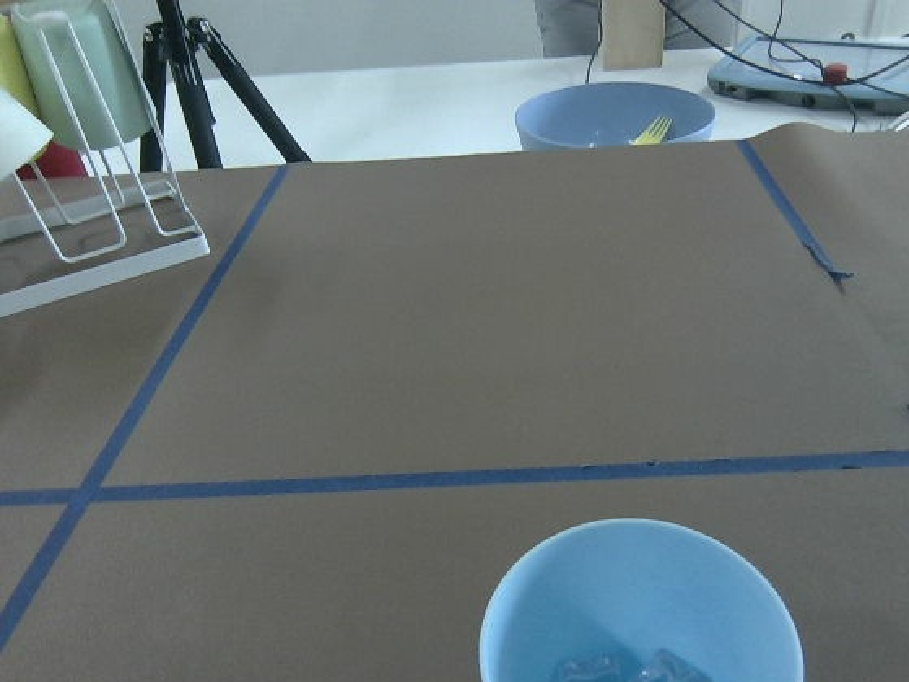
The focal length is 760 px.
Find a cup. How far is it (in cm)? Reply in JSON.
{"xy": [638, 586], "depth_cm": 22.2}
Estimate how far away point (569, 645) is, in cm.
23.0
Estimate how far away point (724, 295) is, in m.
0.462
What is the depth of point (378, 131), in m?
1.021
